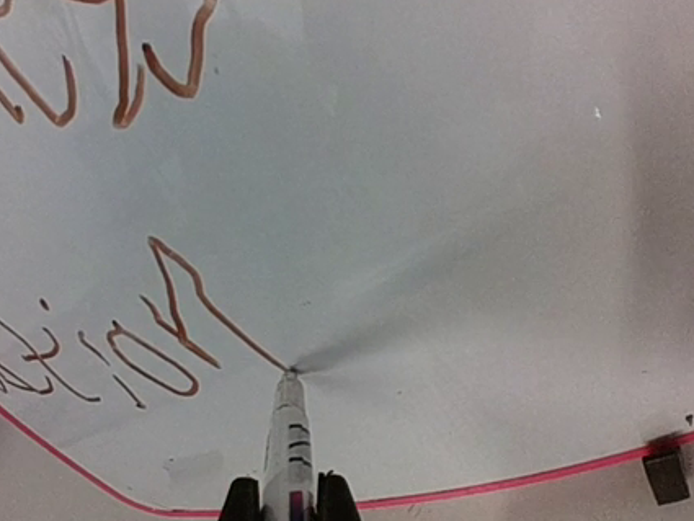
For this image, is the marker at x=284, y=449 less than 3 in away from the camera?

no

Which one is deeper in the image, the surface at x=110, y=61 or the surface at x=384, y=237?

the surface at x=384, y=237

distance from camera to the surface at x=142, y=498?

about 10.6 in

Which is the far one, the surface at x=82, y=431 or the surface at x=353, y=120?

the surface at x=82, y=431

